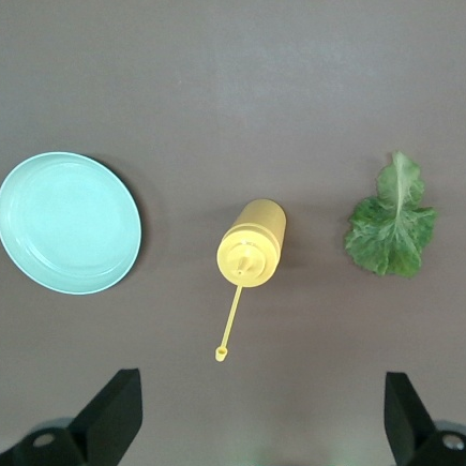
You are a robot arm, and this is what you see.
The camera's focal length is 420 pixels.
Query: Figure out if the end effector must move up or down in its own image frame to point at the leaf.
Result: up
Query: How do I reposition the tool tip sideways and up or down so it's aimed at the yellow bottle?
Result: left: 1.3 inches; up: 0.3 inches
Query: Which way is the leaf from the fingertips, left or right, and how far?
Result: right: 5.7 inches
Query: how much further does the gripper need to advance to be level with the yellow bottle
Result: 9.8 inches
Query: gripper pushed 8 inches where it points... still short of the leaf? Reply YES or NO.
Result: YES
